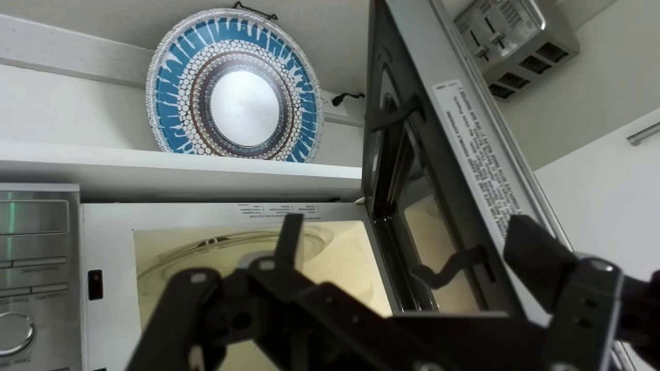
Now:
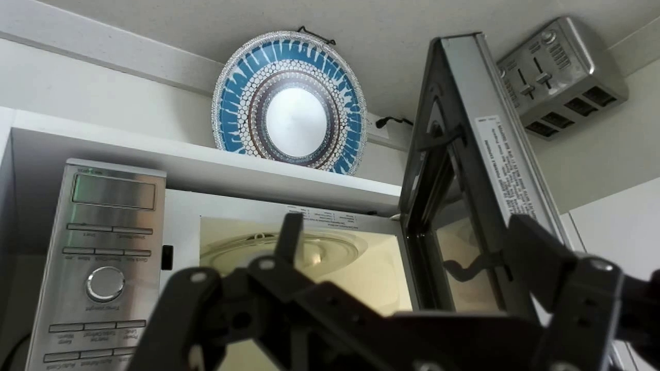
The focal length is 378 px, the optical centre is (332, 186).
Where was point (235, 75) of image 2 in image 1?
[168, 62]
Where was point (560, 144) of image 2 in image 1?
[517, 104]
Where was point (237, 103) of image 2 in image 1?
[175, 93]
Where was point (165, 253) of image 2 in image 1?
[92, 279]
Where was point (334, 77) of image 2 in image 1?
[281, 55]
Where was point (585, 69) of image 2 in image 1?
[536, 25]
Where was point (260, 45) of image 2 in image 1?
[192, 26]
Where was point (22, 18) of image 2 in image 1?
out of view
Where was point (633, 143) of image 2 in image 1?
[586, 97]
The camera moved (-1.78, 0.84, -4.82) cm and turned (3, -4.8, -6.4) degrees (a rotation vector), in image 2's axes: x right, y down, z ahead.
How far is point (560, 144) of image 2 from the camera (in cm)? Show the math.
Same point in image 1: (517, 104)
Lens distortion: small
With the camera's turn undone = (517, 104) rotated by (-3, 4.8, 6.4) degrees = (563, 145)
Shift in x = 563 - 560 = 3 px, too small to triangulate
Depth ≈ 118.4 cm
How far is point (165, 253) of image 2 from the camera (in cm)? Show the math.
Same point in image 1: (92, 279)
Lens distortion: small
With the camera's turn undone = (92, 279) rotated by (-3, 4.8, 6.4) degrees = (122, 270)
Shift in x = 122 - 165 = -43 px
Pixels from centre = 122 - 332 = -210 px
Depth = (focal length · move right - pixels from centre · move ahead) / shift = (378 · (-1.78) - (-210) · (-4.82)) / (-43) = (-672.84 - 1012.2) / (-43) = -1685.04 / (-43) = 39.2 cm
